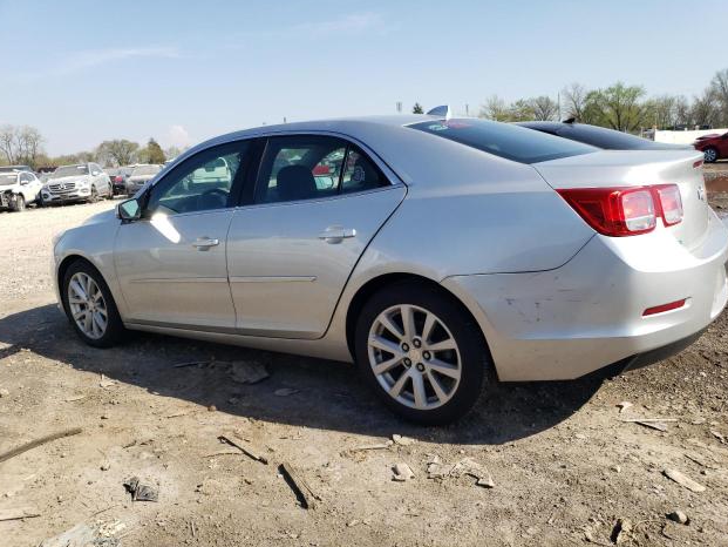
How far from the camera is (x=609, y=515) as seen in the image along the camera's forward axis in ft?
8.19

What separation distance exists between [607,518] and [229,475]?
5.56 ft

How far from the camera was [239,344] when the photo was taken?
4.16 m

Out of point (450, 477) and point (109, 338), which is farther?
point (109, 338)

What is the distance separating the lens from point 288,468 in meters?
3.06

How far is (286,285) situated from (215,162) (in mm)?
1184

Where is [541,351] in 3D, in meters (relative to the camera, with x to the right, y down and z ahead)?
(0.81, 0.36, 2.92)

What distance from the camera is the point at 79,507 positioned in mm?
2836

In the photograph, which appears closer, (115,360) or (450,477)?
(450,477)

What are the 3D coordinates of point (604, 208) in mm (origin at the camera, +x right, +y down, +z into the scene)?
(1038, -281, 2742)

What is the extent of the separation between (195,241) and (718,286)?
303 cm

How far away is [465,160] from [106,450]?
2422 mm

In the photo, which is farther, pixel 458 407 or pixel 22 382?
pixel 22 382

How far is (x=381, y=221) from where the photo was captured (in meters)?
3.26

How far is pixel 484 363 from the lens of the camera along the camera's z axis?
3.06 meters

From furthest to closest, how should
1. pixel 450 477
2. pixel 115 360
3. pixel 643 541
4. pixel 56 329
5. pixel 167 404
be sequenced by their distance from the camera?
pixel 56 329 > pixel 115 360 > pixel 167 404 > pixel 450 477 > pixel 643 541

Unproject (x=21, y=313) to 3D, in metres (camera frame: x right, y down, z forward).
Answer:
(-3.46, 0.41, 6.43)

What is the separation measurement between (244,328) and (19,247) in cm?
996

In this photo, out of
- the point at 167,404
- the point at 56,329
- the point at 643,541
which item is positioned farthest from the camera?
the point at 56,329

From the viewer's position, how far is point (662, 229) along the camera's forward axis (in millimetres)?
2850

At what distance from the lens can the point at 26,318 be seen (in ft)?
20.4

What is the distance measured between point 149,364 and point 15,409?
3.07 ft

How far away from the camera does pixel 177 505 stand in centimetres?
281
